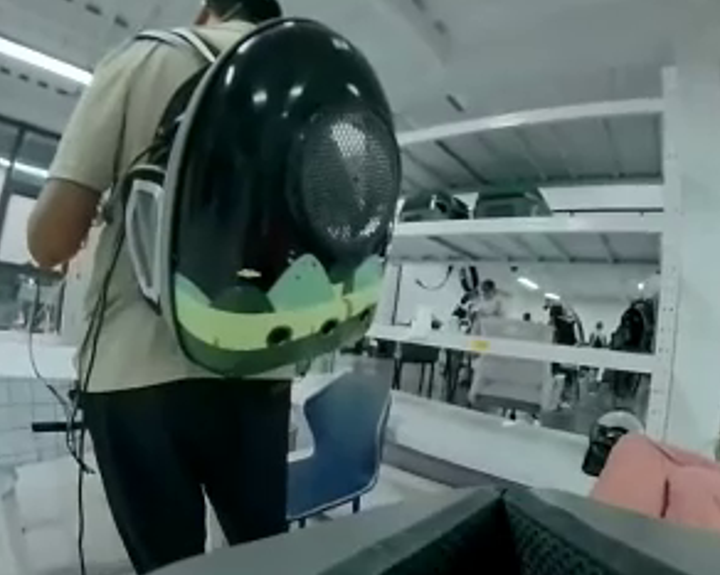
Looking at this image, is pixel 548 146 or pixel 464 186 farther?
pixel 464 186

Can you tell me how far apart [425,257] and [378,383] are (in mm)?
865

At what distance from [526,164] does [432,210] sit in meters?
0.498

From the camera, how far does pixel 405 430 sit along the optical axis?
1.420 m

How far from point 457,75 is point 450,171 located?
2.771 feet

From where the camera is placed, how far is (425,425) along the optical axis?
1502mm

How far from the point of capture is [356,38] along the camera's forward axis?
7.983 ft

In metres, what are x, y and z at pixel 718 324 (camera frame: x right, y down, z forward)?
(1.331, 0.132, 0.970)

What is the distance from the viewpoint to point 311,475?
1402 mm

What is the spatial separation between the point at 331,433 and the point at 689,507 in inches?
50.76

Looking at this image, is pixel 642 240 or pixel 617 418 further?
pixel 617 418

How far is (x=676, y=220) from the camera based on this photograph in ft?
2.622

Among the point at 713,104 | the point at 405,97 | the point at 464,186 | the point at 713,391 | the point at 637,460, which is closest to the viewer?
the point at 637,460

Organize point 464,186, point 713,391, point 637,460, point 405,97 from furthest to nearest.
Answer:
point 405,97 > point 464,186 > point 713,391 > point 637,460

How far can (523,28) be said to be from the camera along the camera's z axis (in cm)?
189.2

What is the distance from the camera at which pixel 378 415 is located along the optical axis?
1.366 m

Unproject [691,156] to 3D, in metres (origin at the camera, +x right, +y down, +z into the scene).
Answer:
(1.346, -0.605, 1.119)

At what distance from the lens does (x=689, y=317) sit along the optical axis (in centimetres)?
104.6

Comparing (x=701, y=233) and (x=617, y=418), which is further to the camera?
(x=617, y=418)

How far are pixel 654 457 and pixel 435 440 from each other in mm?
890

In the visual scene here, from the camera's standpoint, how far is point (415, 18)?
77.62 inches

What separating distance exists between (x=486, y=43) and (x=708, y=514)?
260.5 centimetres

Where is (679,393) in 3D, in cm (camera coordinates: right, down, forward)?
(117.6, 41.2, 102.4)
